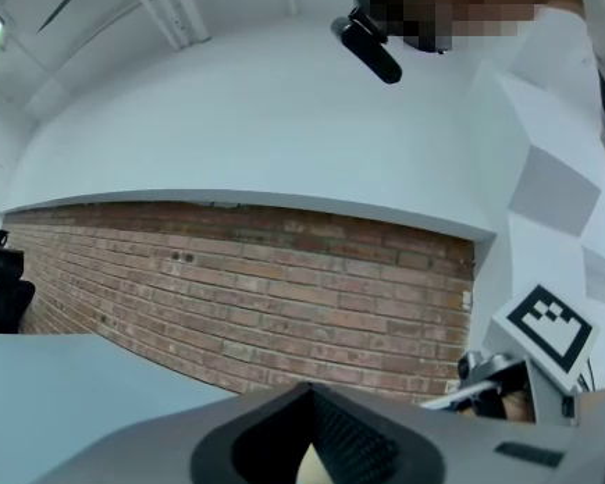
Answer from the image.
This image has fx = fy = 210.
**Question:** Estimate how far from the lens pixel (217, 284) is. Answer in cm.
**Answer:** approximately 72.3 centimeters

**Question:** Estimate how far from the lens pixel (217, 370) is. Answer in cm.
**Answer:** approximately 61.4 centimeters

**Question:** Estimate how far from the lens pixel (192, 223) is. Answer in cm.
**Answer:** approximately 82.8 centimeters

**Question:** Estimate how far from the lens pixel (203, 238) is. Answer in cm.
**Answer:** approximately 79.5 centimeters

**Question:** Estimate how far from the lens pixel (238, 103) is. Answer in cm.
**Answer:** approximately 83.3 centimeters

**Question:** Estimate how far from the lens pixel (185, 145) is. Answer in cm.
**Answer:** approximately 79.3 centimeters

